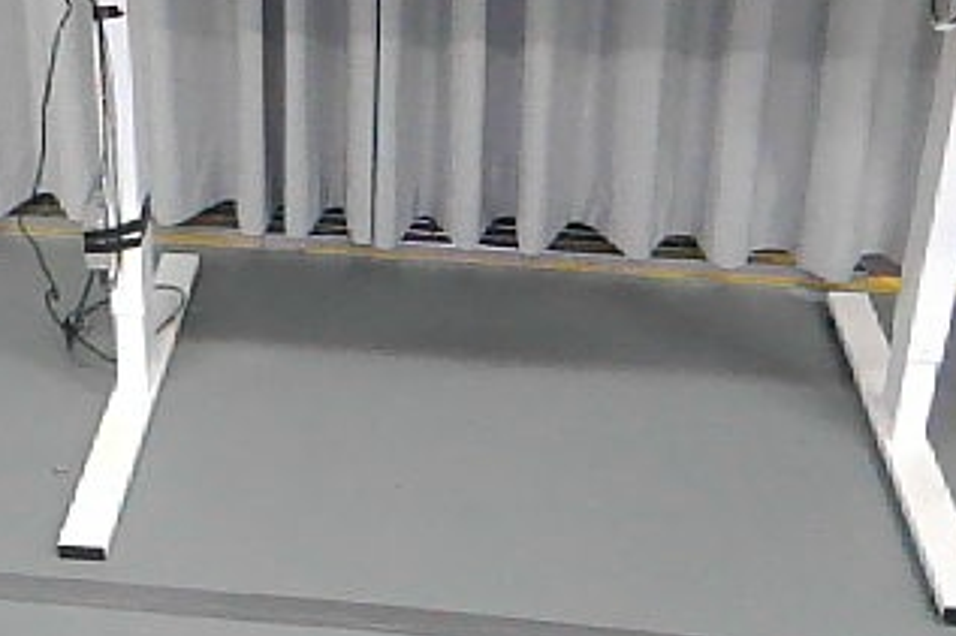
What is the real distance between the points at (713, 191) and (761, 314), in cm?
20.6
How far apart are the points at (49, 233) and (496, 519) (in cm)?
94.8
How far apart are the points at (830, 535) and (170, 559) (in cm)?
84.0
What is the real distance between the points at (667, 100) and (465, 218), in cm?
37.2
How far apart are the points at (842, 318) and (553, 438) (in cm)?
57.2
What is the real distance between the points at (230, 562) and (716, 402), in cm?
76.6
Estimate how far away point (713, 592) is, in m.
1.796
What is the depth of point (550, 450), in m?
2.001
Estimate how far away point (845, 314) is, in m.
2.296
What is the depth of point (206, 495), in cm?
194.6
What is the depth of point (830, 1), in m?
2.195
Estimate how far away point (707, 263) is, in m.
2.401
